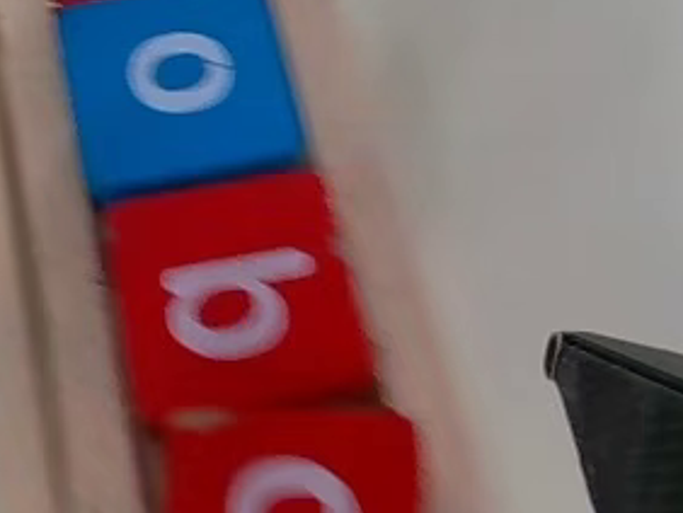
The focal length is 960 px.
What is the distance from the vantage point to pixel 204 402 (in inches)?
4.38

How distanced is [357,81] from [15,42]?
0.168ft

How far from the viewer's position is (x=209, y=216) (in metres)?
0.12

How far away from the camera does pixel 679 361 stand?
93 millimetres

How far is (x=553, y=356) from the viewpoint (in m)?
0.11

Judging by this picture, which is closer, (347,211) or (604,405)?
(604,405)

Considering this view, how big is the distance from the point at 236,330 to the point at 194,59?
0.132 ft

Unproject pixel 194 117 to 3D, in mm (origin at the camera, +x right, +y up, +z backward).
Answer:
(-20, 19, -128)

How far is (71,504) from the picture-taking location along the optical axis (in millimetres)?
113

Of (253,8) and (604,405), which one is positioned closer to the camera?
(604,405)

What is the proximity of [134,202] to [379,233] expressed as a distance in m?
0.03

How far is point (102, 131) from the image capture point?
0.414ft

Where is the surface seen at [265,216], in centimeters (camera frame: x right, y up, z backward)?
(-1.0, 0.5, -12.2)

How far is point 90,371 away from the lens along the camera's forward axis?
120mm

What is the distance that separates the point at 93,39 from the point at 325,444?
0.214 feet

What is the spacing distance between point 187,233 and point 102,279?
1.4cm

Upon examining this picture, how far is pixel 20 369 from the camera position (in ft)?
0.39

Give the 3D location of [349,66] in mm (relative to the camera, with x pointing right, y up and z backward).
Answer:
(1, 28, -146)

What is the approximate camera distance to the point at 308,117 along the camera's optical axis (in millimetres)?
140
